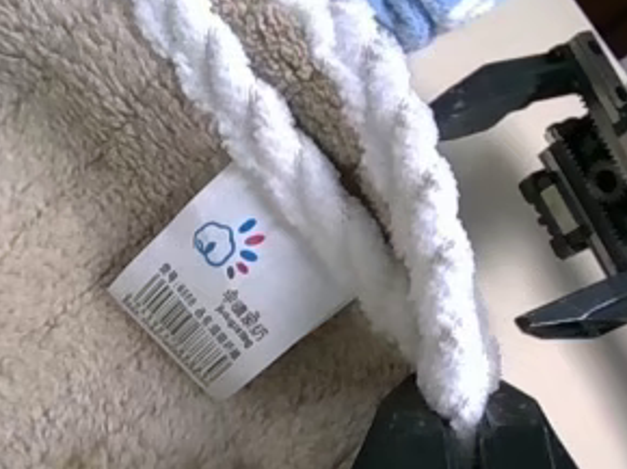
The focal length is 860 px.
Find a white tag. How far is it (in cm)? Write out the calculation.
Location: (225, 288)
Edges: (169, 226), (280, 353)
Size in pixels = √((280 - 169)² + (353 - 226)²) = 169 px
Real size ≈ 3.3 cm
Depth = focal length · real size / size in pixels = 860 · 3.3 / 169 = 16.8 cm
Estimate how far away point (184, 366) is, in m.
0.181
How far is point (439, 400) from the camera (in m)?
0.133
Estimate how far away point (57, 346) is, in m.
0.177
